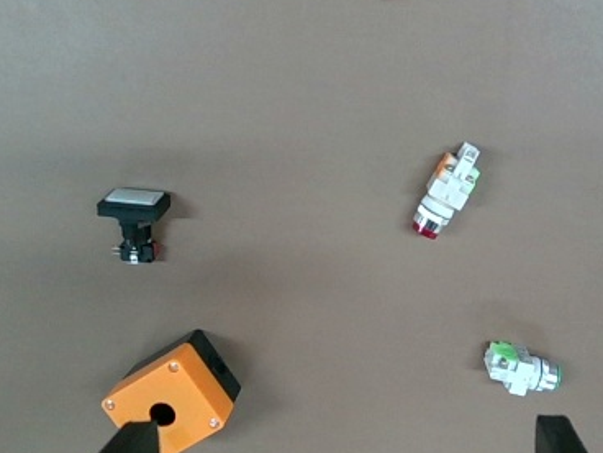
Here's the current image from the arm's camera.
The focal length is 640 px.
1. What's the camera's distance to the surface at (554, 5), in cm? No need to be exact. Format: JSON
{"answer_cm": 48}
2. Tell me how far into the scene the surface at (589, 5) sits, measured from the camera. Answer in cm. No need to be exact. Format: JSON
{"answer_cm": 47}
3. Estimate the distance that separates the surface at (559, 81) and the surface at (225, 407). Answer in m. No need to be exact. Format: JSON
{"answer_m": 0.39}
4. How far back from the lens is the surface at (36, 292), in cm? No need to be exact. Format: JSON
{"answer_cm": 61}
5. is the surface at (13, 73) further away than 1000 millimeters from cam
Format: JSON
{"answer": false}
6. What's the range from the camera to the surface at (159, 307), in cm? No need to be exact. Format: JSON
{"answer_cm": 59}
